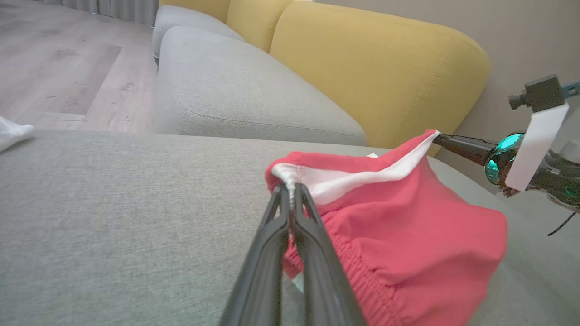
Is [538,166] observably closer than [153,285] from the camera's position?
No

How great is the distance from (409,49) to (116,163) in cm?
75.8

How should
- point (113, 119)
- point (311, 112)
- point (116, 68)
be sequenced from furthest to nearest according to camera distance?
point (116, 68), point (113, 119), point (311, 112)

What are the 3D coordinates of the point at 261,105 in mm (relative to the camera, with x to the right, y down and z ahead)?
(-67, -161, 525)

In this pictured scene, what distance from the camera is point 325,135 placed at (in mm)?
606

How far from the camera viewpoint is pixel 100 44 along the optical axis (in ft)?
5.007

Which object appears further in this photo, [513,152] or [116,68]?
[116,68]

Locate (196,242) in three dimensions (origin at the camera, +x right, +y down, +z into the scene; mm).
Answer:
(-65, 49, 155)

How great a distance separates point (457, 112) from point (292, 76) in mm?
598

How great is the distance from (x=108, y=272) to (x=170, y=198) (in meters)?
0.068

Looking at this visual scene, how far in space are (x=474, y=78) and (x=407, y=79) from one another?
204 millimetres

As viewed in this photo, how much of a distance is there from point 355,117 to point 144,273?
78.1 centimetres

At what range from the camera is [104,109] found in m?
0.925

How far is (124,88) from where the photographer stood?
3.664 feet

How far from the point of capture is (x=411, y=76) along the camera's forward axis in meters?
0.629

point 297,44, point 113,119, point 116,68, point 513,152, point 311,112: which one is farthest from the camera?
point 116,68

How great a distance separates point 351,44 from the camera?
81.9 centimetres

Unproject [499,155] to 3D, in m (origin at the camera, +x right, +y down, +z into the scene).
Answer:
(0.237, -0.019, 0.242)

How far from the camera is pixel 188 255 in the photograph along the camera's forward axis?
0.146 metres

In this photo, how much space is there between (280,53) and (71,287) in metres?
1.399

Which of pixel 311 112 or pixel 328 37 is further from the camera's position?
pixel 328 37

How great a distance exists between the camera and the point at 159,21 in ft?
4.340

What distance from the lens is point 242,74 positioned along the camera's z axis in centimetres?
63.4
